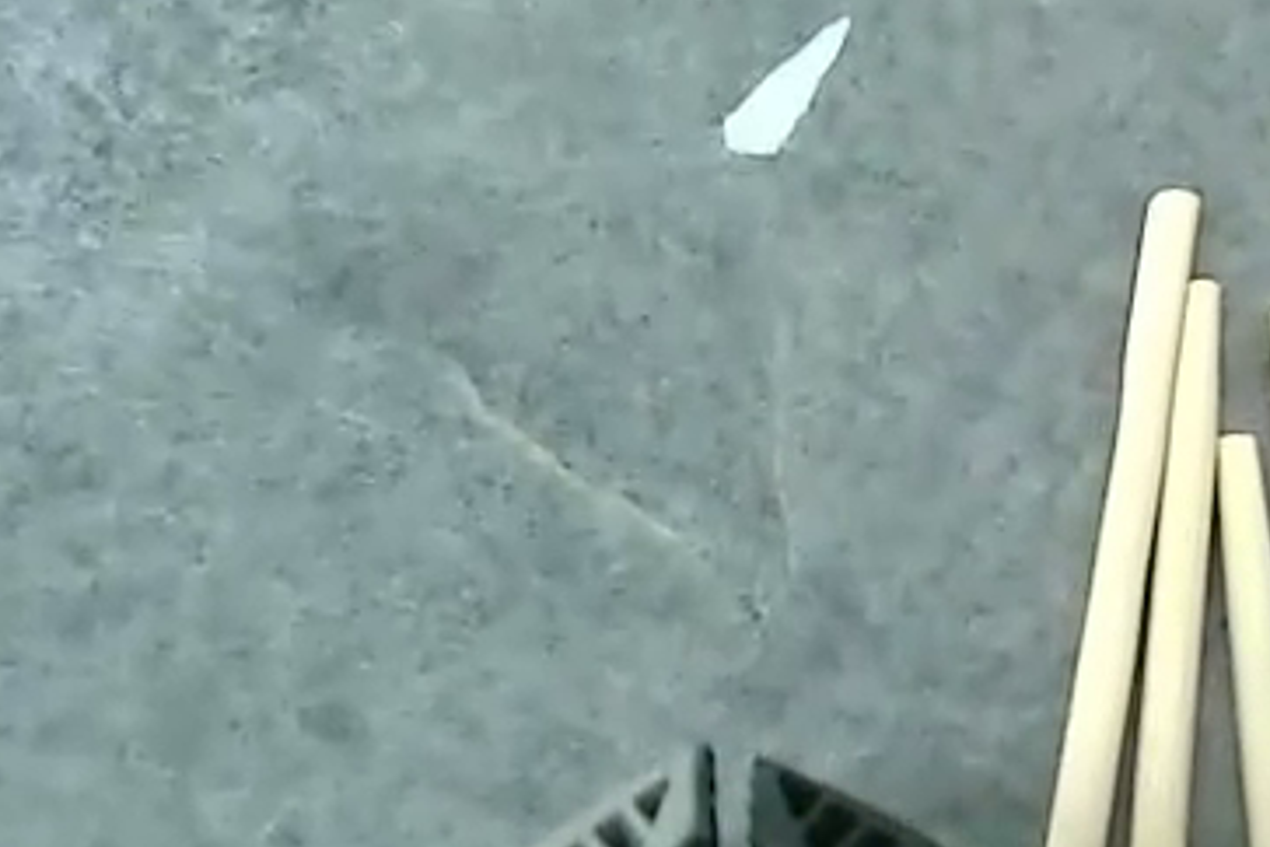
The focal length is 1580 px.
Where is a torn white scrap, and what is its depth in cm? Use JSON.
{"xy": [760, 124], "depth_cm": 16.2}
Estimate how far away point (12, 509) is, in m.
0.150
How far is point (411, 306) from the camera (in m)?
0.156
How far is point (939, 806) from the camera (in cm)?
15.0
